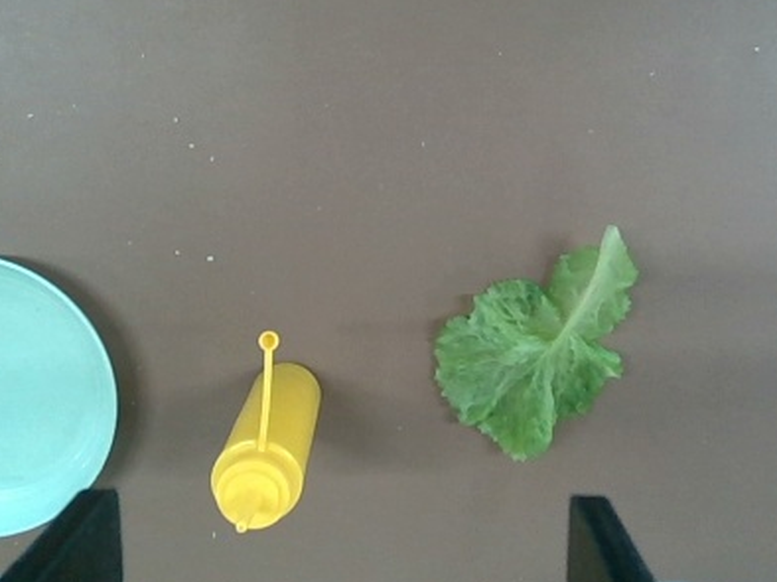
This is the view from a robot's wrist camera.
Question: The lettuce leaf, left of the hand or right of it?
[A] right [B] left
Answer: A

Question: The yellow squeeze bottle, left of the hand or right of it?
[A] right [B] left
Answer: B

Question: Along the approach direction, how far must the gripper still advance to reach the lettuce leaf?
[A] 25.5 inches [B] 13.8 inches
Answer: B

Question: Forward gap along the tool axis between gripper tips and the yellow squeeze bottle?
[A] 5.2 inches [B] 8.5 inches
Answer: B

